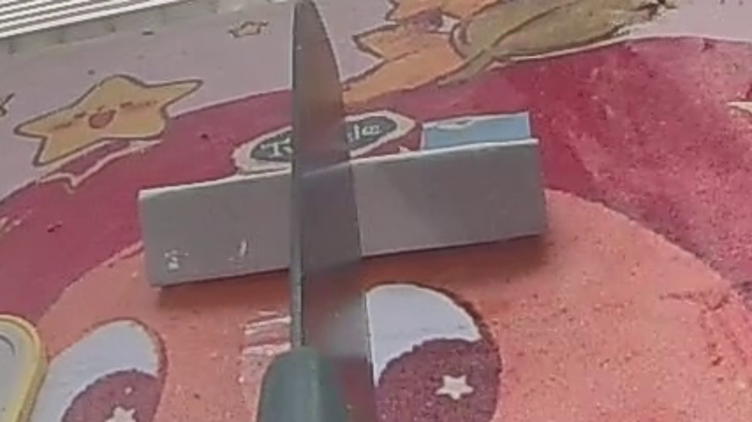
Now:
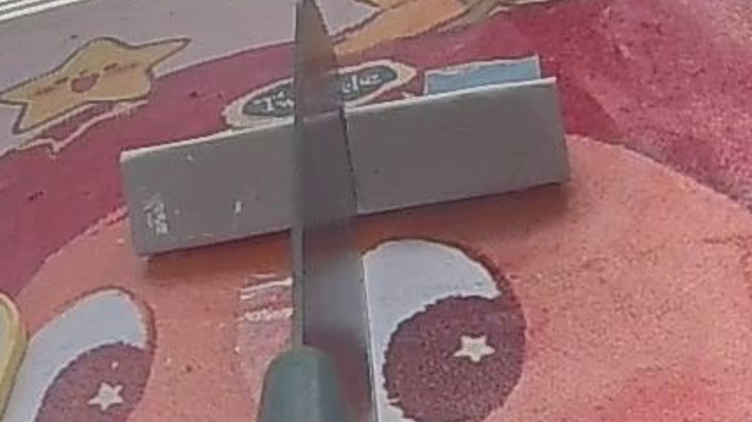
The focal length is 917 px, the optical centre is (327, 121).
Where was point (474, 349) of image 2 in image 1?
[455, 387]
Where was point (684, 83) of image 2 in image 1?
[662, 144]
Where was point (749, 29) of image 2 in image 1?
[727, 93]
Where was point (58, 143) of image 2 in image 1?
[77, 177]
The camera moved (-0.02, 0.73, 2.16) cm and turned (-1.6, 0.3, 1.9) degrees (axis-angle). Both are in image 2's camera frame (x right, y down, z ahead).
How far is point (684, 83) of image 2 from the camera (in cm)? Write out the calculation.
Same point in image 1: (662, 144)
Lens distortion: too large to triangulate
Estimated depth ≈ 26.0 cm
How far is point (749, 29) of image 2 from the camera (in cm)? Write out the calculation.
Same point in image 1: (727, 93)
Lens distortion: too large to triangulate
Estimated depth ≈ 28.0 cm
